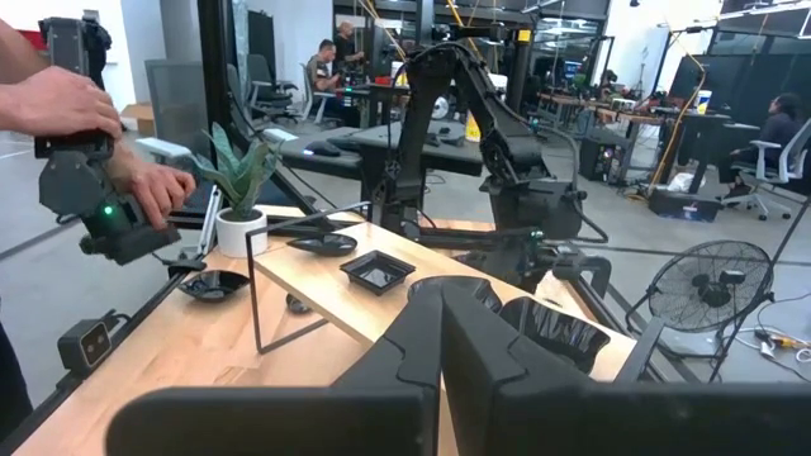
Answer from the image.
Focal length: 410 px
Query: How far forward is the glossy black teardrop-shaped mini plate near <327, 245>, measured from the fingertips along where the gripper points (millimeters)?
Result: 369 mm or so.
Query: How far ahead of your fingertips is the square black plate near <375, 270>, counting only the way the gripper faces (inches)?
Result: Roughly 12.6 in ahead of the tips.
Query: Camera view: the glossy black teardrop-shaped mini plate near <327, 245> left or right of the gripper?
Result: Left for the glossy black teardrop-shaped mini plate near <327, 245>.
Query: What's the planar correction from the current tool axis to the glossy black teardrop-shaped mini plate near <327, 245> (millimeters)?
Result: The sideways and vertical offset from the gripper's axis to the glossy black teardrop-shaped mini plate near <327, 245> is 103 mm left and 137 mm down.
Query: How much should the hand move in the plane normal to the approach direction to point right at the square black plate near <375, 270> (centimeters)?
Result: The sideways and vertical offset from the gripper's axis to the square black plate near <375, 270> is 4.1 cm left and 14.7 cm down.
